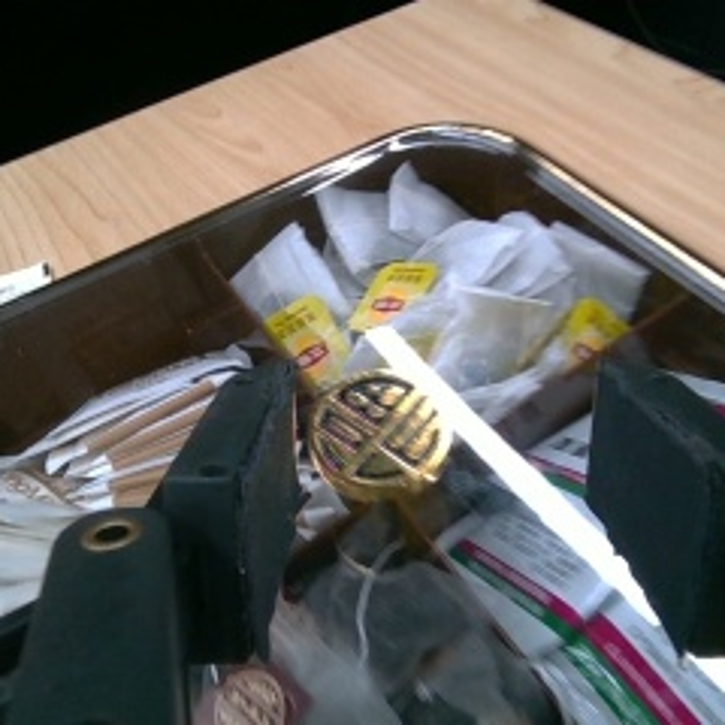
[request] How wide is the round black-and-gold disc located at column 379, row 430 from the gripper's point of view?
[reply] Around 3.0 centimeters, I'd say.
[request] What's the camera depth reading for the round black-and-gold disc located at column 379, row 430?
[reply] I'd estimate 15.1 centimeters.
